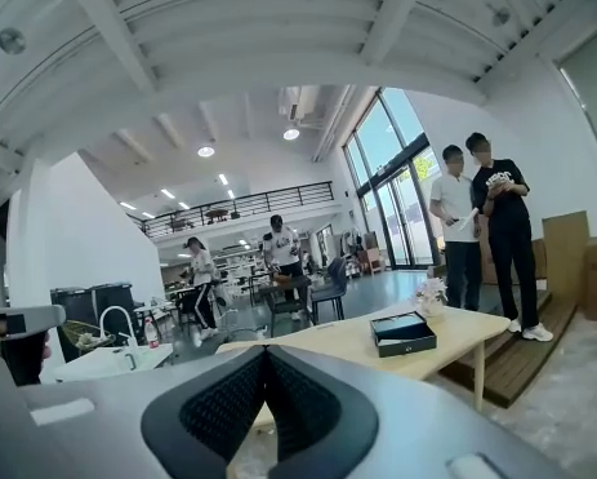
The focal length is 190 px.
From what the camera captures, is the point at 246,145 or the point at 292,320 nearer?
the point at 292,320

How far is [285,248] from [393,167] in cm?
339.3

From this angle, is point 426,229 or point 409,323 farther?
point 426,229

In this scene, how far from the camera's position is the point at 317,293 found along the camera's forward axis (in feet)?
7.747

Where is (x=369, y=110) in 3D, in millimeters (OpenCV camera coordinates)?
(1913, -3352, 4595)

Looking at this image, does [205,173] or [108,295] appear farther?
[205,173]

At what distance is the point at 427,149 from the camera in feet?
11.023

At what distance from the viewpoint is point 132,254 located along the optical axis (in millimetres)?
3238

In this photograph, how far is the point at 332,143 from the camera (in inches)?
249.85

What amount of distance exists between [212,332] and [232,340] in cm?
47.6

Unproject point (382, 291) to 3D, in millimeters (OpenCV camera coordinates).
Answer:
(1544, 919, 3418)

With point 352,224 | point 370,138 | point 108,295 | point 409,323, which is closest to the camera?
point 409,323

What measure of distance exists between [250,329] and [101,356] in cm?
195.2

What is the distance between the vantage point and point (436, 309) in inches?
34.39

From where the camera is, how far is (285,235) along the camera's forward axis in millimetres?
2632

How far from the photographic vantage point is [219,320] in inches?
128.06

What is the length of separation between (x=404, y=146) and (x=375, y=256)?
2.816 m

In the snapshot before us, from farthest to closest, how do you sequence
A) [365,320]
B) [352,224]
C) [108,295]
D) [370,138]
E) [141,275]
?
[352,224] → [370,138] → [141,275] → [108,295] → [365,320]

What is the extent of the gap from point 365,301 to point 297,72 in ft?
10.102

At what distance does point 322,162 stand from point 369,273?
4.478 meters

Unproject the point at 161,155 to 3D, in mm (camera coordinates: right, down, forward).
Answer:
(-5225, -3404, 6266)

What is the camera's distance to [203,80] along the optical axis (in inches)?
45.62

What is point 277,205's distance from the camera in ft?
22.728
